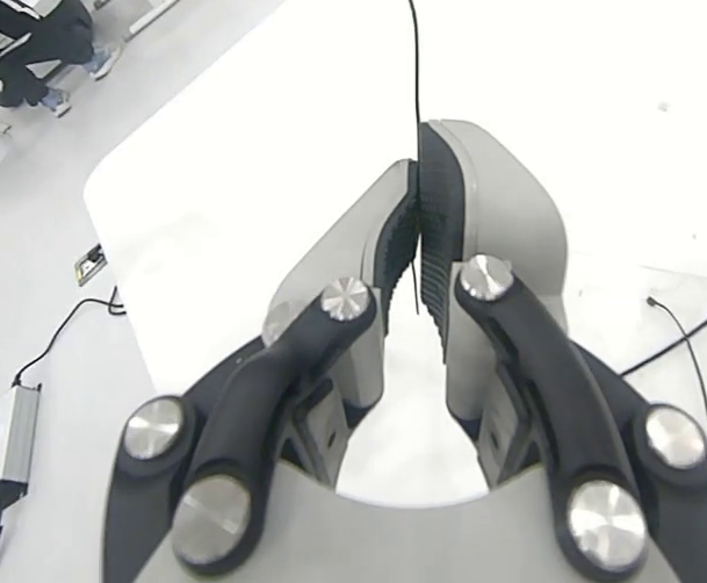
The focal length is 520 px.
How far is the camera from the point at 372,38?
20.01 inches

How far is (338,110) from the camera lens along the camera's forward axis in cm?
48.9

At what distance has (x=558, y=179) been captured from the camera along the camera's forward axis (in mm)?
345

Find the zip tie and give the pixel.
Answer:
(417, 47)

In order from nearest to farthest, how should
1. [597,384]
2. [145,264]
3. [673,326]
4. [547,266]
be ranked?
[597,384]
[547,266]
[673,326]
[145,264]

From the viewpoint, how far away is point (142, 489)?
7.9 centimetres

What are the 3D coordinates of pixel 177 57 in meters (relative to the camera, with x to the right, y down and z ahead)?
(-0.791, -1.054, 2.228)

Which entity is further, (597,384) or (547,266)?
(547,266)

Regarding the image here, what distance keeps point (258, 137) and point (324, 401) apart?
1.595ft

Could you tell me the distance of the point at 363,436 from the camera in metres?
0.356

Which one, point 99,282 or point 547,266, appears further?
point 99,282

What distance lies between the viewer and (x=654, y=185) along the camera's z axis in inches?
12.17

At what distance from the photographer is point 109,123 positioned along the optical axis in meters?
2.239

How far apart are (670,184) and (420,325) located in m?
0.188

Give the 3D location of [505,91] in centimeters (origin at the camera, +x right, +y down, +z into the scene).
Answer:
(12.7, -16.7, 39.6)

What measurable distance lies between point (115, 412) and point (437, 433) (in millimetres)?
1311

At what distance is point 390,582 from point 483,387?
3.7cm

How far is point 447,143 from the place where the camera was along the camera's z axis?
109mm
